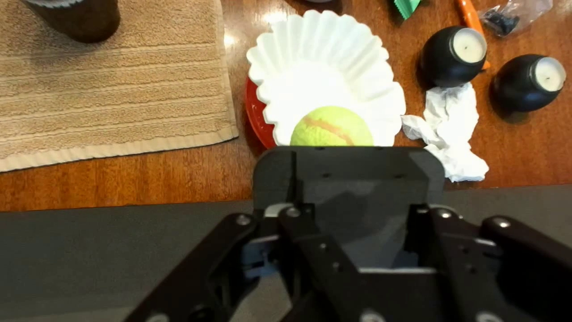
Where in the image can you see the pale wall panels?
I don't see any pale wall panels in this image.
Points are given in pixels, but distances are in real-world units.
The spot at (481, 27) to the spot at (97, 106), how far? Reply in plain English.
Straight line: 18.3 in.
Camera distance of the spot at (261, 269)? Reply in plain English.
That's 4.7 in.
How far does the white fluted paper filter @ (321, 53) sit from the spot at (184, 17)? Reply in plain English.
About 6.1 in.
